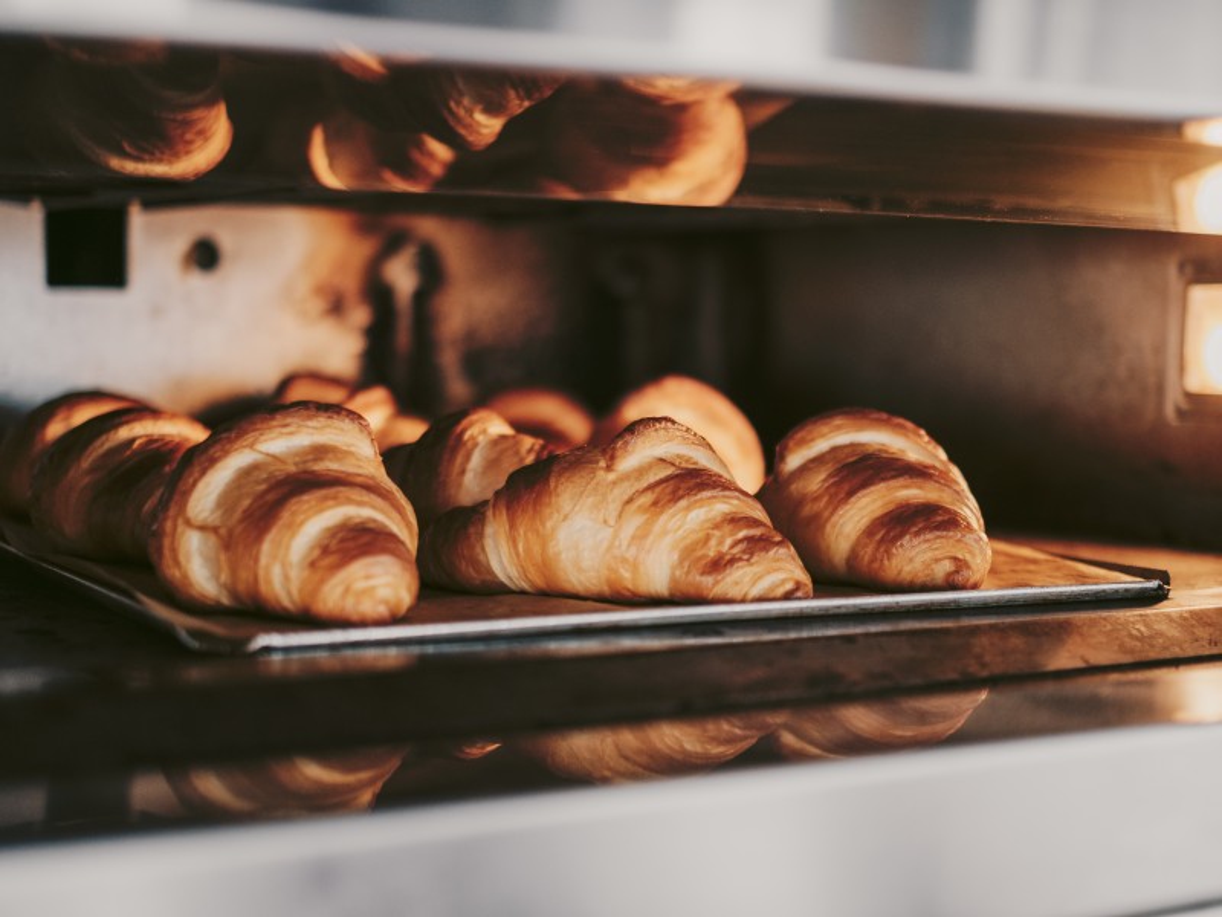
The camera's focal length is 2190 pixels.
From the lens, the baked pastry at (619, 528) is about 81.7 centimeters away.
